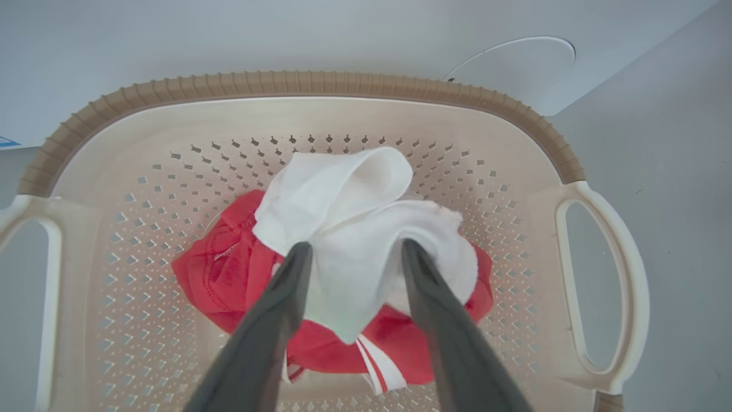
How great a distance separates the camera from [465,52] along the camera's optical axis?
22.1cm

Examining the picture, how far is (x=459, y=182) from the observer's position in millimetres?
195

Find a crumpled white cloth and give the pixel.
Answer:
(343,195)

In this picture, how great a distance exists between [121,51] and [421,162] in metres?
0.20

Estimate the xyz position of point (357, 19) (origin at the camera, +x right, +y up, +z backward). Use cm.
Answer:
(-0.7, 12.6, -16.8)

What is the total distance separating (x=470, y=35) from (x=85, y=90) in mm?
277

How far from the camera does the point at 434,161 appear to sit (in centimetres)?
19.5

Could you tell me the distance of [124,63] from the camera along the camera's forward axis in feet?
0.54

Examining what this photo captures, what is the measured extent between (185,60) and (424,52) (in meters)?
0.17

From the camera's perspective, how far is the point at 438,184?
20.5 cm

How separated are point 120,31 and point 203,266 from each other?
0.14 meters

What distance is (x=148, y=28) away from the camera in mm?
145

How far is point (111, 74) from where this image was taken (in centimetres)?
17.0

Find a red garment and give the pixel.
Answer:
[217,274]

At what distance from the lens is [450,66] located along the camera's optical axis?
236mm

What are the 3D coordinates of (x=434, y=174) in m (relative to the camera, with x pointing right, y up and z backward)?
(0.048, 0.034, -0.202)

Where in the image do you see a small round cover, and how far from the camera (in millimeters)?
(514, 63), 248 millimeters
